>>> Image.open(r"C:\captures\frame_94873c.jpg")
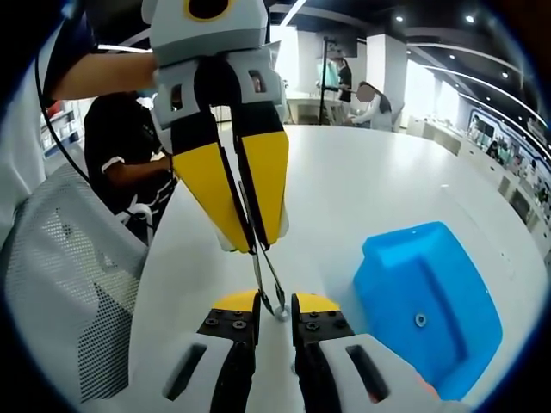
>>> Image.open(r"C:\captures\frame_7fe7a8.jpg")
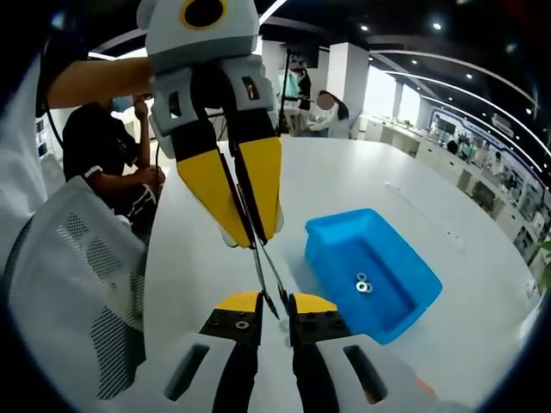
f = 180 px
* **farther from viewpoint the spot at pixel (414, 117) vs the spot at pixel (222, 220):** The spot at pixel (414, 117).
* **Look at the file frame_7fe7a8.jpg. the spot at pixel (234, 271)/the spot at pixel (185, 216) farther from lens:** The spot at pixel (185, 216).
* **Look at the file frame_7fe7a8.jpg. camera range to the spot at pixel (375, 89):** 3.415 meters.
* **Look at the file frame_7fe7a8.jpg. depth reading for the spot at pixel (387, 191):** 0.419 meters.
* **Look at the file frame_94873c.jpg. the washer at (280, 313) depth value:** 0.136 meters.
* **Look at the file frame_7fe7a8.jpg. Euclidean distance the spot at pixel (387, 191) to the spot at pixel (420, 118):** 6.307 meters.
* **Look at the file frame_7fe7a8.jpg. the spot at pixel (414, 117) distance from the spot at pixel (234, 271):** 6.446 meters.
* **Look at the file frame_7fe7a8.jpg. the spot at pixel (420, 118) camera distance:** 3.977 meters.
